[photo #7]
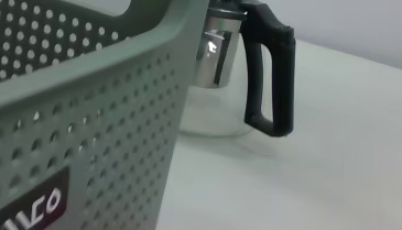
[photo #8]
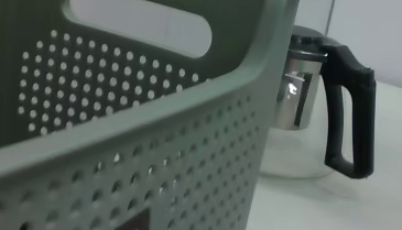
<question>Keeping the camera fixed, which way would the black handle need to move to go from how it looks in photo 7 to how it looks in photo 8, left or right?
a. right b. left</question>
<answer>a</answer>
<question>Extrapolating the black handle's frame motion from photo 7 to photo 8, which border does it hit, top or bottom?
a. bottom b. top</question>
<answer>a</answer>
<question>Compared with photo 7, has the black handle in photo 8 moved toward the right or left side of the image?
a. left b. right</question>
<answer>b</answer>
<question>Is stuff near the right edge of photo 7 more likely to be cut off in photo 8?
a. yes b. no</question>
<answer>a</answer>
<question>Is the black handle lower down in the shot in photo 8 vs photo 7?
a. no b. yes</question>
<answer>b</answer>
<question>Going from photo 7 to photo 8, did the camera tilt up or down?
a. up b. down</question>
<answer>a</answer>
